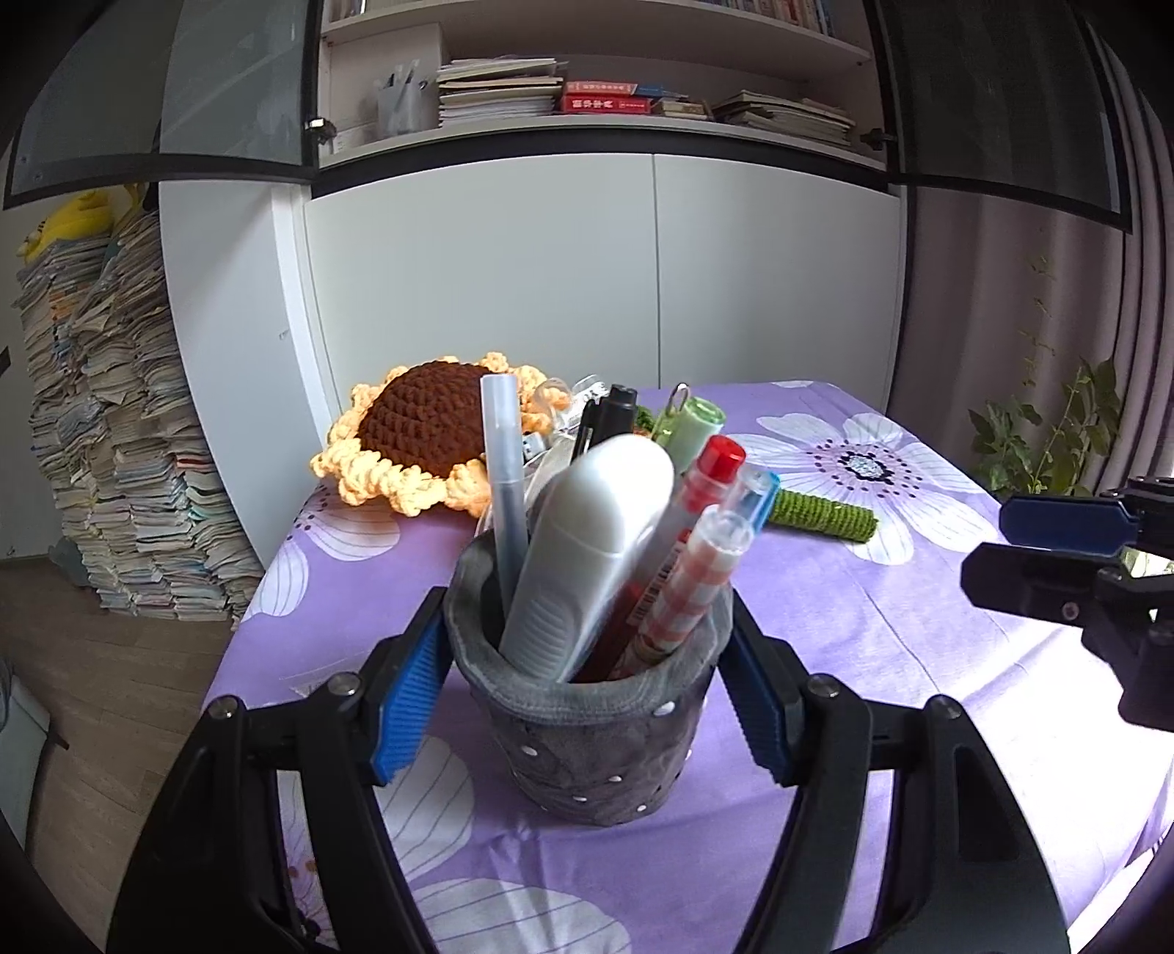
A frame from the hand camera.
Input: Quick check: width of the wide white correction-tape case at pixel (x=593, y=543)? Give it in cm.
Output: 1.7 cm
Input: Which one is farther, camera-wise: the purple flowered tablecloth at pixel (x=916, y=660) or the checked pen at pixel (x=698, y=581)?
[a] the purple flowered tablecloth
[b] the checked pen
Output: [a]
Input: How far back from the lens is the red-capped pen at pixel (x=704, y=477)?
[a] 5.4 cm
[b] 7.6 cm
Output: [b]
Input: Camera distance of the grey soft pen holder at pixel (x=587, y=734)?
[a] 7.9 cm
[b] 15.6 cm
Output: [a]
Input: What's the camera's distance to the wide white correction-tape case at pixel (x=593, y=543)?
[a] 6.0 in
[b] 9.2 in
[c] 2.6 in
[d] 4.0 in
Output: [c]
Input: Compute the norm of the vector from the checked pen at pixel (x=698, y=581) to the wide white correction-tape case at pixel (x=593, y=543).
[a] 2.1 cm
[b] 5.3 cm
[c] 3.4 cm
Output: [a]
